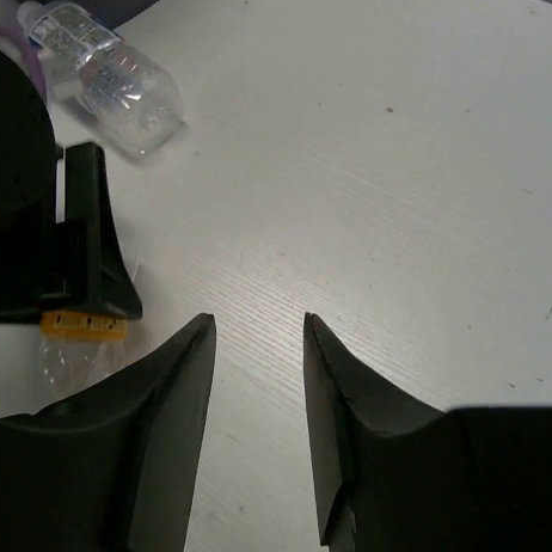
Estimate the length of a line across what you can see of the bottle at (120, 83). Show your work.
Real size ≈ 16.0 cm
Opposite edges: (55, 2), (166, 140)
Apparent size = √((166 − 55)² + (140 − 2)²) = 177 px
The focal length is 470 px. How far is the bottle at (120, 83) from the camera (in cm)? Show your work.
Depth = focal length × real size ÷ apparent size = 470 × 16.0 ÷ 177 = 42.5 cm
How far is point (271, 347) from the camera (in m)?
0.362
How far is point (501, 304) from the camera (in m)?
0.369
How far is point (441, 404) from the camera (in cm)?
34.2
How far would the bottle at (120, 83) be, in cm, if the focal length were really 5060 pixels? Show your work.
Depth = focal length × real size ÷ apparent size = 5060 × 16.0 ÷ 177 = 457.4 cm
